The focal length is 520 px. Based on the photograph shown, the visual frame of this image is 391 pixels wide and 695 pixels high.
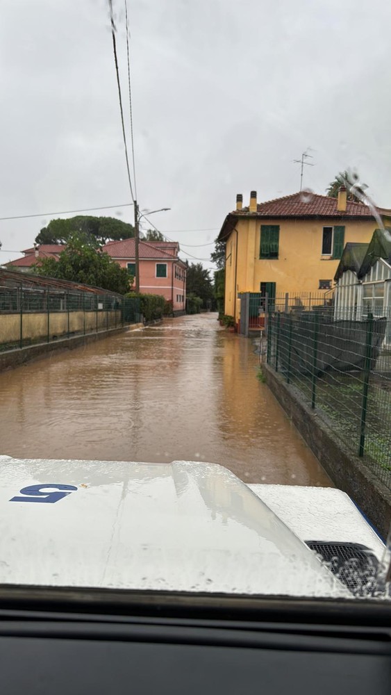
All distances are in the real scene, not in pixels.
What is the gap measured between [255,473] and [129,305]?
2660cm

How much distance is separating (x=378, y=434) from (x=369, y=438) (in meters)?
0.09

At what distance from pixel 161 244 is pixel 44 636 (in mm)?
59831

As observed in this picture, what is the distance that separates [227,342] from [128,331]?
26.5 ft

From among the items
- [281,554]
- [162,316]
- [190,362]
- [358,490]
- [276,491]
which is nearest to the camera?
[281,554]

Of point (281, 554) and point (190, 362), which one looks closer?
point (281, 554)

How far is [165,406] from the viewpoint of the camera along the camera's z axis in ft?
25.8

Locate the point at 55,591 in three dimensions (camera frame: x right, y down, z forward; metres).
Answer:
(-0.32, 0.55, 1.17)

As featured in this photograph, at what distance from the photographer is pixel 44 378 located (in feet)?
35.2

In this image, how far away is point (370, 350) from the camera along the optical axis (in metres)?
4.01

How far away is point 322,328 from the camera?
6.96 m

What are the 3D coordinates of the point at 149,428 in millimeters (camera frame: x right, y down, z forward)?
(-571, 1008, 6461)

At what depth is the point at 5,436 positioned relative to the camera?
20.0 ft

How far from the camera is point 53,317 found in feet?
54.2

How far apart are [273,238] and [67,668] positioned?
2586cm

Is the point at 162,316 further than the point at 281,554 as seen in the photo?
Yes

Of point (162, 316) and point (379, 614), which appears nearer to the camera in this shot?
point (379, 614)

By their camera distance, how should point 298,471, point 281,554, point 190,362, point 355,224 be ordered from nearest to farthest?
point 281,554, point 298,471, point 190,362, point 355,224

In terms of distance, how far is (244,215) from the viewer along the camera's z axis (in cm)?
2534

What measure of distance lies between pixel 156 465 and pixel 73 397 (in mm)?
6565

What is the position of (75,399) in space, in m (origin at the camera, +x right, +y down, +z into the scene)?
(-1.94, 0.85, 8.37)

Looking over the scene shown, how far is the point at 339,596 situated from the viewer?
118 centimetres

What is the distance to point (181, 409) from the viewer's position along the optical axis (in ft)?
25.0
